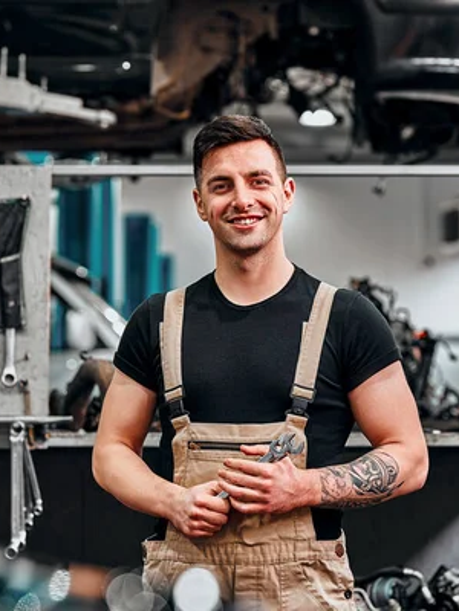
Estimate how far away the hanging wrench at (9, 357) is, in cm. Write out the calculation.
Opposite edges: (9, 328), (9, 387)
Real span across the view ≈ 16.2 cm
Span in pixels = 387 - 328 = 59 px
Focal length ≈ 1390 px
Distance = focal length × real span / span in pixels = 1390 × 16.2 / 59 = 381.7 cm
